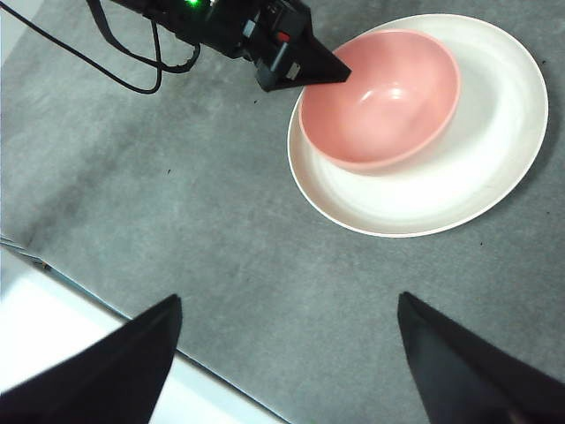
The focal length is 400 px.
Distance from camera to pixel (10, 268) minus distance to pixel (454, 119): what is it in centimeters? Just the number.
18.3

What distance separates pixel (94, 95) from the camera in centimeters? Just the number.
57.5

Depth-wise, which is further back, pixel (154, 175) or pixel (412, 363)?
pixel (154, 175)

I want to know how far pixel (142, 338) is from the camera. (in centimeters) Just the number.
9.5

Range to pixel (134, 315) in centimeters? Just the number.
40.4

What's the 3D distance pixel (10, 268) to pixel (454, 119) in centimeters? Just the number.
54.9

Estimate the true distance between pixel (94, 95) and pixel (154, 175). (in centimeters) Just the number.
20.7

